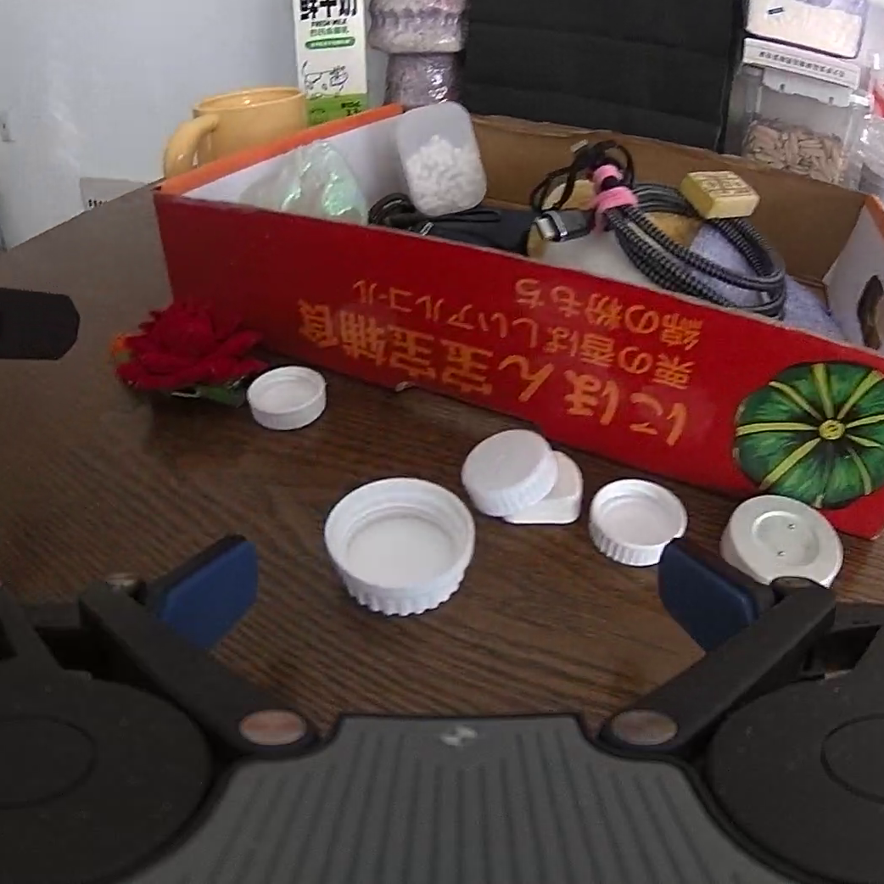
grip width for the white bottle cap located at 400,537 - 1.6 inches.
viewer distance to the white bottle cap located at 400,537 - 6.8 inches.
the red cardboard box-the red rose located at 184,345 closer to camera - The red cardboard box.
